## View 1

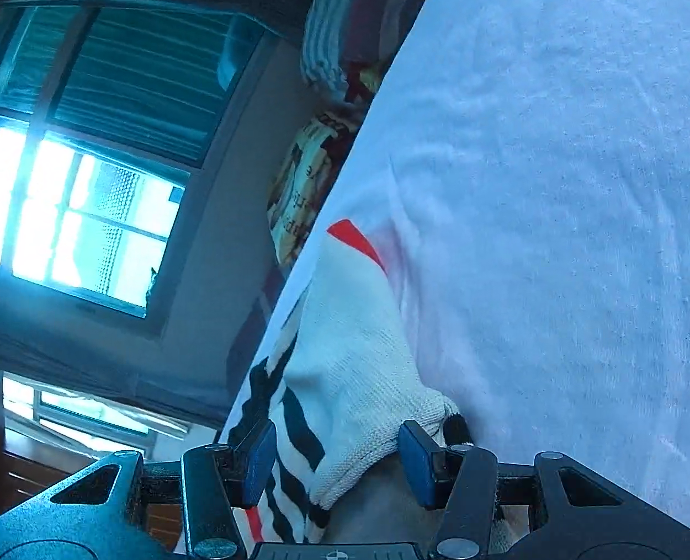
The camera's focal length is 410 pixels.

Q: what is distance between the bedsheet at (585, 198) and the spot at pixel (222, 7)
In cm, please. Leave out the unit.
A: 181.9
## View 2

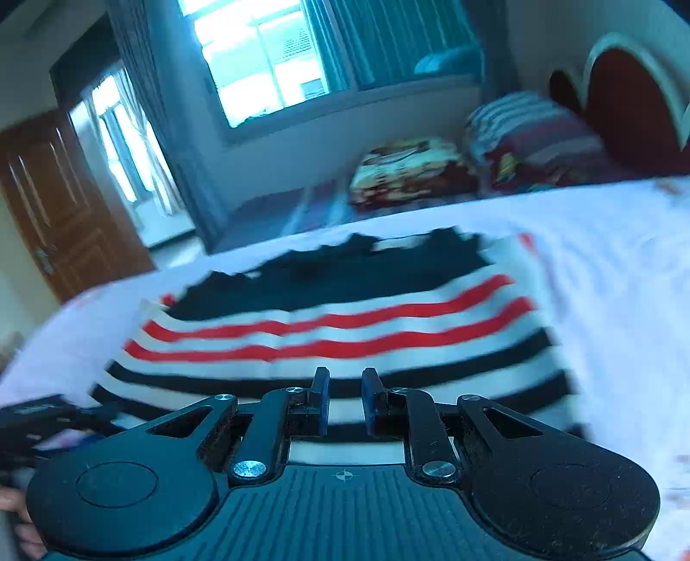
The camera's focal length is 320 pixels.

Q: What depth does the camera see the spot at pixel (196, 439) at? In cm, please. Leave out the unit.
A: 6.2
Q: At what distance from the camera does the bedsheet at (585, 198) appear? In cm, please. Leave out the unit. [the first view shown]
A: 14.5
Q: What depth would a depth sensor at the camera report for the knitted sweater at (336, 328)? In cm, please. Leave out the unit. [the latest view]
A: 27.5
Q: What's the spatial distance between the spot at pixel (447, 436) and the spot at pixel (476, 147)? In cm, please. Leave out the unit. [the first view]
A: 16.1
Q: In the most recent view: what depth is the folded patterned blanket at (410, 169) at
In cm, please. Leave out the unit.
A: 110.5
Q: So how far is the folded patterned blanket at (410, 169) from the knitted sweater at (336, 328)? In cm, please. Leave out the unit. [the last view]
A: 100.3
